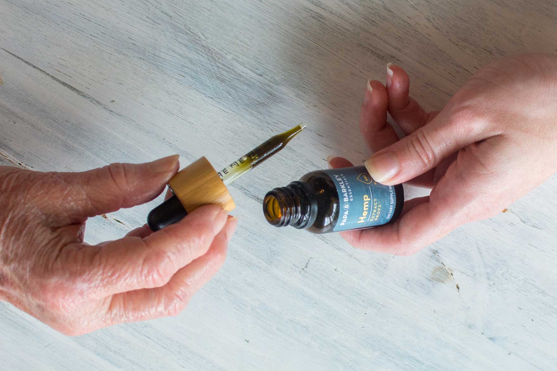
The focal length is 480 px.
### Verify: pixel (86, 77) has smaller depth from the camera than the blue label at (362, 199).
No

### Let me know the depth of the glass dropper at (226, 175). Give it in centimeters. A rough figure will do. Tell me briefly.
The glass dropper at (226, 175) is at a depth of 22 cm.

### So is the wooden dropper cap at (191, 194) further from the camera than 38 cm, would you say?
No

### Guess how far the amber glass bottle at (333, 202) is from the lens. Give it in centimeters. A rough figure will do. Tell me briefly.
The range from the camera to the amber glass bottle at (333, 202) is 22 cm.

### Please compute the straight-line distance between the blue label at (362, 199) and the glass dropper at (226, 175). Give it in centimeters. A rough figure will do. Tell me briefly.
The distance from the blue label at (362, 199) to the glass dropper at (226, 175) is 6 cm.

